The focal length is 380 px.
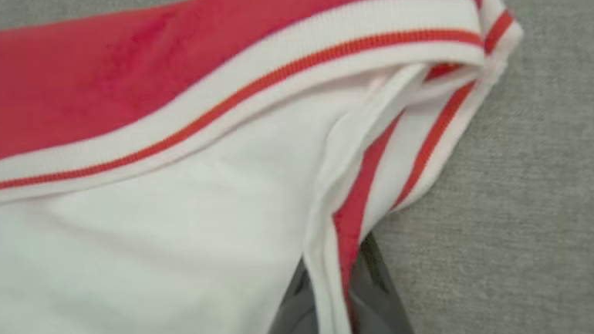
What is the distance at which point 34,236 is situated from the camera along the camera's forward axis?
0.377 ft

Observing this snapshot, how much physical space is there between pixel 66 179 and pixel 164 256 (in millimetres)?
39

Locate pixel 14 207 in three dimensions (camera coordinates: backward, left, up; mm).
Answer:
(-119, 84, -12)

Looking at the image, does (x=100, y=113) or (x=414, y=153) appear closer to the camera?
(x=414, y=153)

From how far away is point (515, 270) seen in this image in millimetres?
85

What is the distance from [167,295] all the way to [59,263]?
3.5 cm

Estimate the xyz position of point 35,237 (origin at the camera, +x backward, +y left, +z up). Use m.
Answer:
(-0.115, 0.075, -0.020)

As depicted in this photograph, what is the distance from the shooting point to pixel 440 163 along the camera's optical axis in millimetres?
94

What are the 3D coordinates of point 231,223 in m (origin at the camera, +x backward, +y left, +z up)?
(-0.102, 0.017, -0.015)

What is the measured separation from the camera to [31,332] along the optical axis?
0.109 meters

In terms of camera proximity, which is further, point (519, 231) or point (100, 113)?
point (100, 113)

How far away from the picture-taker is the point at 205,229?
104 millimetres

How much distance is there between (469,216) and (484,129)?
24mm

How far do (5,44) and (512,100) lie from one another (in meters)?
0.168

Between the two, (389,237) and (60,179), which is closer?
(389,237)

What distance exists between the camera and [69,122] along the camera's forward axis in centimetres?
12.0

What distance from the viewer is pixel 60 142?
0.119 m

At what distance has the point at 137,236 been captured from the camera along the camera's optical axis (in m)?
0.108

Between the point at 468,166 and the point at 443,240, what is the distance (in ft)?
0.067

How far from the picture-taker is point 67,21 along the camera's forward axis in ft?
0.461

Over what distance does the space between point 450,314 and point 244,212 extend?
0.057 m
